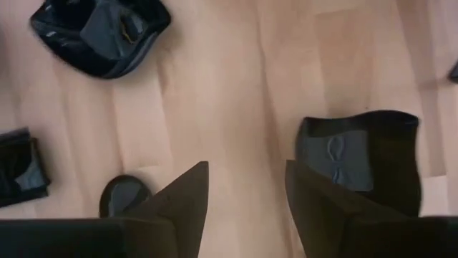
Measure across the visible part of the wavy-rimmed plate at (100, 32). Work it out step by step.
Real span ≈ 8.7 cm
Edge pixels: (41, 39), (154, 39)
Apparent span = 154 − 41 = 113 px
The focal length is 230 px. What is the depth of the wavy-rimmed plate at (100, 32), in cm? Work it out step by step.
Depth = focal length × real span / apparent span = 230 × 8.7 / 113 = 17.7 cm
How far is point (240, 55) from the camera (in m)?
0.196
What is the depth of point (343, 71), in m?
0.193
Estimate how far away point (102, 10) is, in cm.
18.6
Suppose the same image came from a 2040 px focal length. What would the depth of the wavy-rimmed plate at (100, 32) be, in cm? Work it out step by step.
Depth = focal length × real span / apparent span = 2040 × 8.7 / 113 = 157.1 cm
